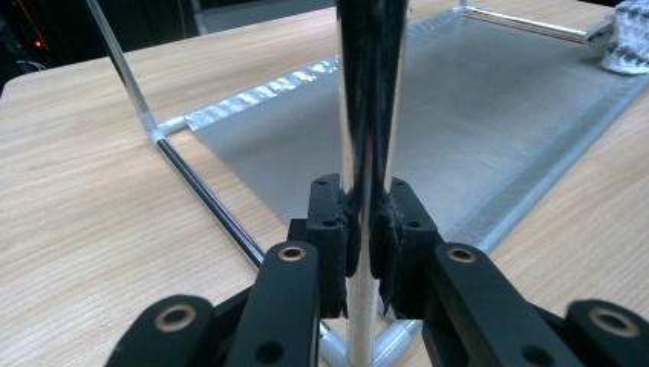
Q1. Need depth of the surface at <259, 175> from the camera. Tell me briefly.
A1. I'd estimate 25.4 cm.

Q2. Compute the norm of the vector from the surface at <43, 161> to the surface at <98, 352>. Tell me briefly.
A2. Roughly 20.3 cm in a straight line.

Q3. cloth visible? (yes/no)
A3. Yes.

